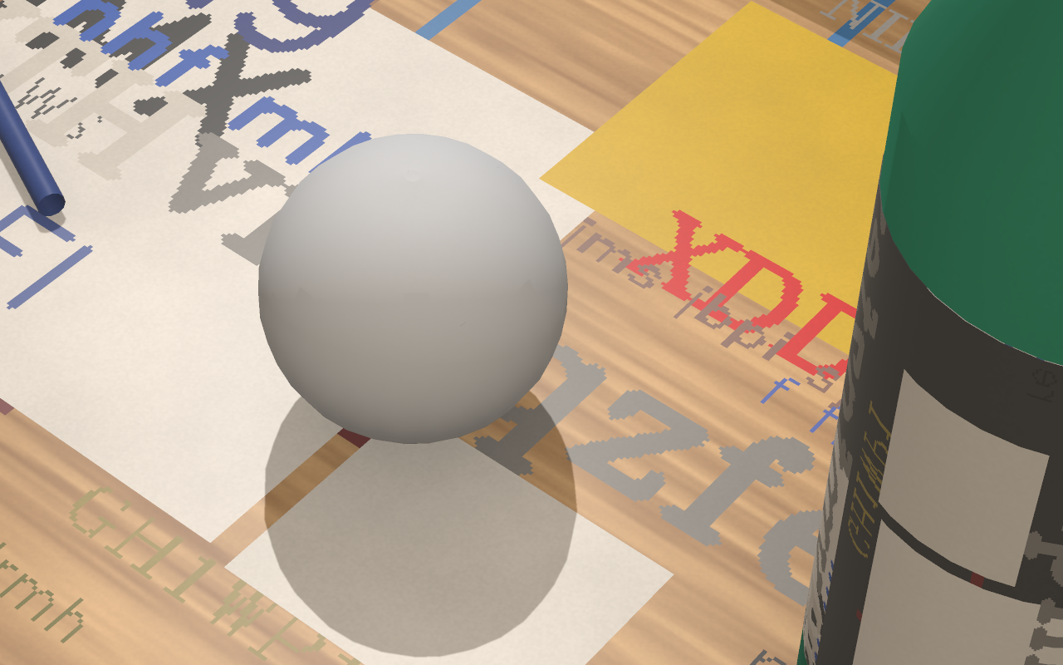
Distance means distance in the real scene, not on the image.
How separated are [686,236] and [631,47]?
0.055 metres

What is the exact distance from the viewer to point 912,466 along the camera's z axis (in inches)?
13.54

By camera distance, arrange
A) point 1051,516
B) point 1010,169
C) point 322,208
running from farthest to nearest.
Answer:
1. point 322,208
2. point 1051,516
3. point 1010,169

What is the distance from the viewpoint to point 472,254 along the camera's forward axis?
0.415 meters

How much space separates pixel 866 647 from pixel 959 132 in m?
0.095

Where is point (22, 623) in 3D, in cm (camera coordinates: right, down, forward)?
(-8.2, 4.7, 42.0)

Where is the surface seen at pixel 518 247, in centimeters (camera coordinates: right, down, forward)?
(-0.2, -1.4, 42.0)

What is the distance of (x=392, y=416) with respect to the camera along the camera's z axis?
423mm

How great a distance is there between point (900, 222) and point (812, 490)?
0.412 feet

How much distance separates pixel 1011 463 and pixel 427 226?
0.119 m

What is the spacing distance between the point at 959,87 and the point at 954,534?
66mm

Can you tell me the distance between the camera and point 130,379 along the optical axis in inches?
18.01

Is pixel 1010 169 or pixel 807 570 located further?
pixel 807 570

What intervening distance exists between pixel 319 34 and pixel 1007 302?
0.787 ft

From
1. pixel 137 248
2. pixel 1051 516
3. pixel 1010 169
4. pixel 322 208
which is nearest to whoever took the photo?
pixel 1010 169

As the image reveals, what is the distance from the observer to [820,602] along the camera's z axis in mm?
388

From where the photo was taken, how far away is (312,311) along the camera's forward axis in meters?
0.417

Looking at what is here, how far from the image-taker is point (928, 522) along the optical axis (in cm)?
34.7

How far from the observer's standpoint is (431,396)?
0.419 metres

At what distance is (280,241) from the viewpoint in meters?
0.425

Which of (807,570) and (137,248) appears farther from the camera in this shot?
(137,248)

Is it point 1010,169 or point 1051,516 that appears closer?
point 1010,169

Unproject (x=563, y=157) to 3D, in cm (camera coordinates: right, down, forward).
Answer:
(0.6, -3.4, 50.0)
